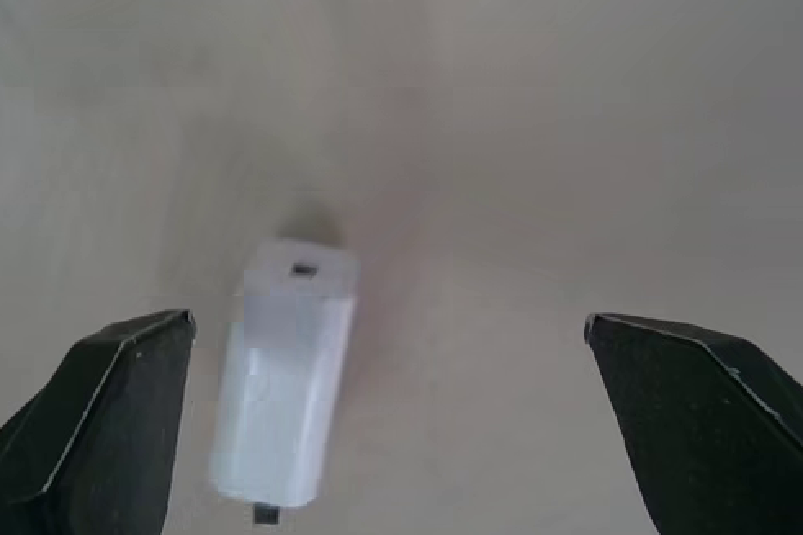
Query: What gripper opening do I need for the charger?
(1) 12 mm (2) 24 mm (3) 6 mm
Result: (2) 24 mm
Query: how long the charger in real life
(1) 169 mm (2) 118 mm (3) 83 mm (4) 58 mm
Result: (4) 58 mm
